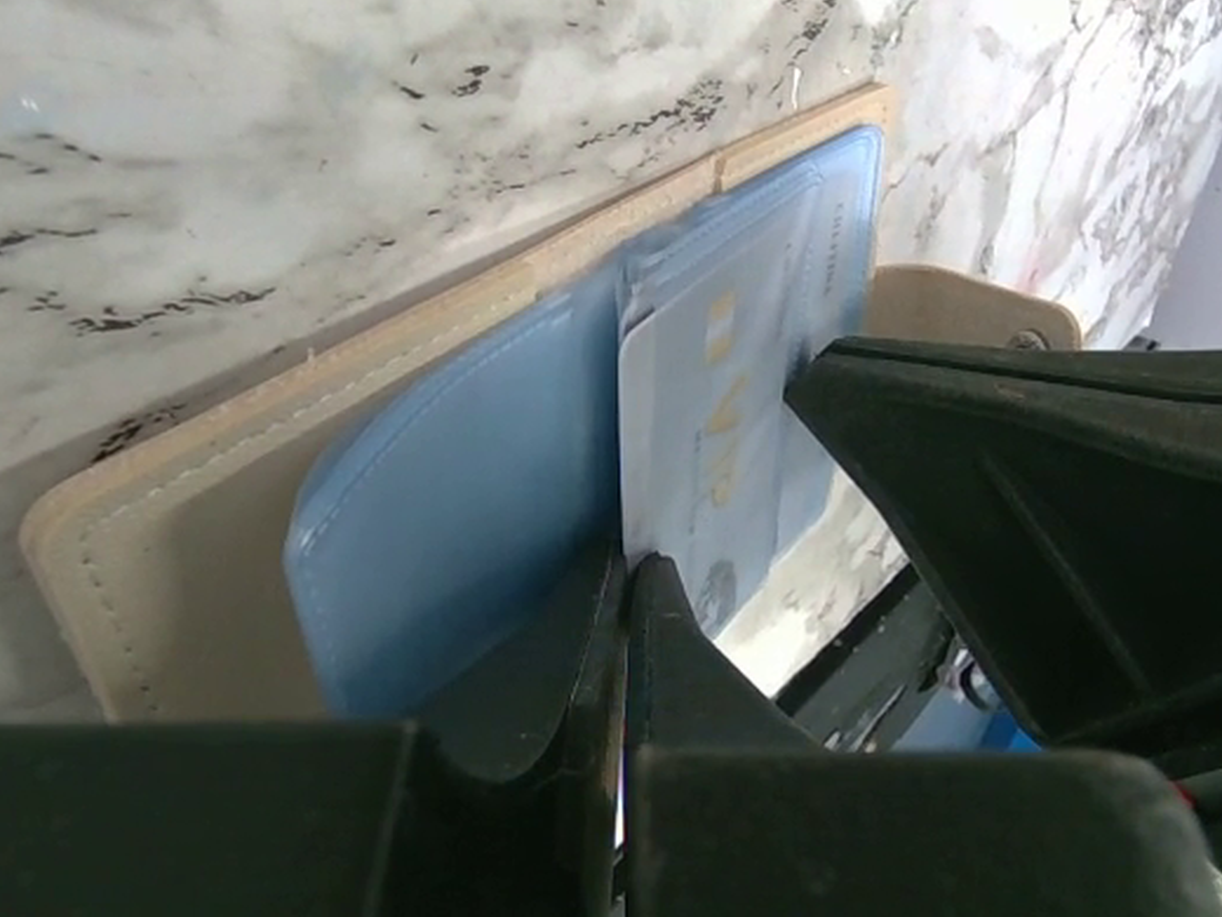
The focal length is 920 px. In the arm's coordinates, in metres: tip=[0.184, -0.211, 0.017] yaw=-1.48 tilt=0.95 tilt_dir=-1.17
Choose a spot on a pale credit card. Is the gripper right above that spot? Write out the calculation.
Pale credit card: pixel (715, 429)
Going straight down, the gripper lands at: (580, 556)
Offset right in the image: about 0.025 m
Offset up in the image: about 0.016 m
Image right, in the arm's axes = (cos(yaw), sin(yaw)) = (cos(-1.48), sin(-1.48)) = (0.091, -0.996)
Image up, in the arm's axes = (-sin(yaw), cos(yaw)) = (0.996, 0.091)
Move = offset right * image right + offset up * image up = 0.025 * (0.091, -0.996) + 0.016 * (0.996, 0.091) = (0.018, -0.023) m
New position = tip + move = (0.184, -0.211) + (0.018, -0.023) = (0.202, -0.234) m
Length of the move = sqrt(0.018^2 + (-0.023)^2) = 0.029 m
Lined up (within 0.02 m)? 0.029 >= 0.02, so no
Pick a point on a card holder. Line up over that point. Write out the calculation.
Card holder: pixel (160, 570)
Going straight down, the gripper lands at: (580, 556)
Offset right in the image: about -0.061 m
Offset up in the image: about 0.043 m
Image right, in the arm's axes = (cos(yaw), sin(yaw)) = (cos(-1.48), sin(-1.48)) = (0.091, -0.996)
Image up, in the arm's axes = (-sin(yaw), cos(yaw)) = (0.996, 0.091)
Move = offset right * image right + offset up * image up = -0.061 * (0.091, -0.996) + 0.043 * (0.996, 0.091) = (0.037, 0.065) m
New position = tip + move = (0.184, -0.211) + (0.037, 0.065) = (0.221, -0.146) m
Length of the move = sqrt(0.037^2 + 0.065^2) = 0.075 m
Lined up before moving (within 0.02 m)? 0.075 >= 0.02, so no
